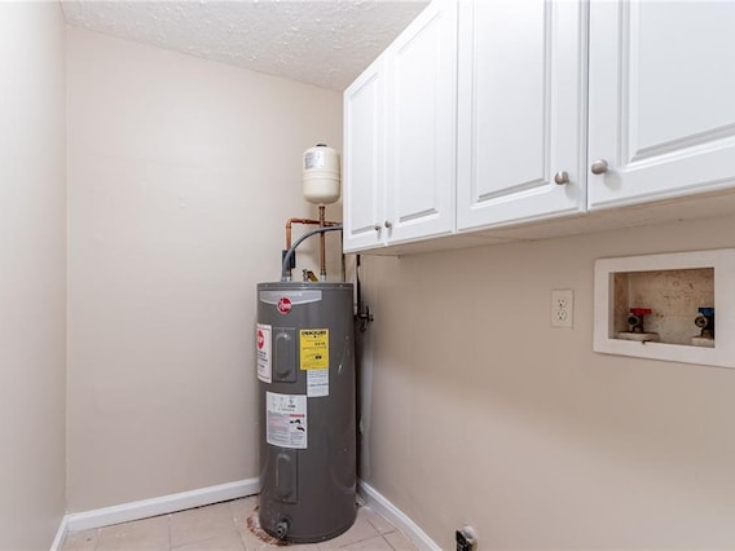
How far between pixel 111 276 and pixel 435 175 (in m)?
1.66

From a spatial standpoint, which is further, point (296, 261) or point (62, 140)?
point (296, 261)

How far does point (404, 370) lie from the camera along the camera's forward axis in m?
2.07

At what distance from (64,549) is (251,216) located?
178 cm

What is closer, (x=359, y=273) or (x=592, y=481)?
(x=592, y=481)

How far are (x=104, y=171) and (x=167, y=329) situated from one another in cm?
84

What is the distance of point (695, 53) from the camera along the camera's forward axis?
0.73 m

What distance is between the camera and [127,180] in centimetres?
207

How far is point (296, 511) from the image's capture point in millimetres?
1936

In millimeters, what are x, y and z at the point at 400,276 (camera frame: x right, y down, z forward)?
(163, 3, 2105)

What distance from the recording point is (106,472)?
6.61 feet

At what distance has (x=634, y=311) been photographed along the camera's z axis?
46.6 inches

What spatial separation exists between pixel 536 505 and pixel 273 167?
205 centimetres

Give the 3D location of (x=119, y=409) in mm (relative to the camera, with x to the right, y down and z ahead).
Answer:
(-1228, 663, 2039)

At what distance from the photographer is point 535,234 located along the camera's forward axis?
1.28m

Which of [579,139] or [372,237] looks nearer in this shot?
[579,139]

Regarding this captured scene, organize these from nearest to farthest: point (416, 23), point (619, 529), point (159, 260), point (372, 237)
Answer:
point (619, 529) → point (416, 23) → point (372, 237) → point (159, 260)

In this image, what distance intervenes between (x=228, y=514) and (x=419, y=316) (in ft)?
4.68

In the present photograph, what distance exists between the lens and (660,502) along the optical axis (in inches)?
42.5

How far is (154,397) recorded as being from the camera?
2116 millimetres

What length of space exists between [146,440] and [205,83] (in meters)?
1.90

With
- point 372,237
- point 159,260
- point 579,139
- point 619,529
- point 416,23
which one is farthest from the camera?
point 159,260

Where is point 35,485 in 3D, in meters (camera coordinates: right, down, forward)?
(-1.20, 0.76, 1.47)
